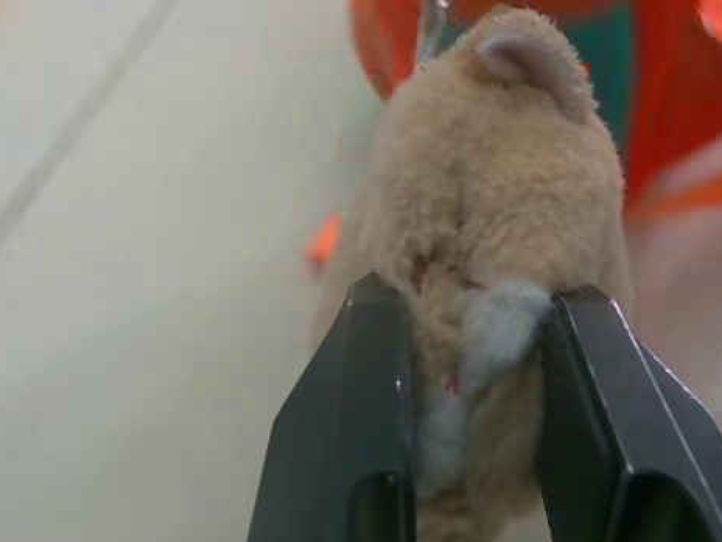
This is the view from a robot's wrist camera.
Operator: How far back from the lens is the spot at [637, 387] (centimetres)?
Robot: 6.5 cm
Operator: How far back from the lens is the spot at [145, 81] (centimetres)?
Robot: 29.5 cm
Operator: How far back from the lens is the spot at [497, 390] (centimetres)?
Robot: 7.8 cm
Operator: How far back from the lens is the spot at [529, 181] (centimetres)?
Robot: 8.5 cm
Operator: How far back from the lens is the spot at [551, 83] (centimetres)?
Robot: 9.2 cm
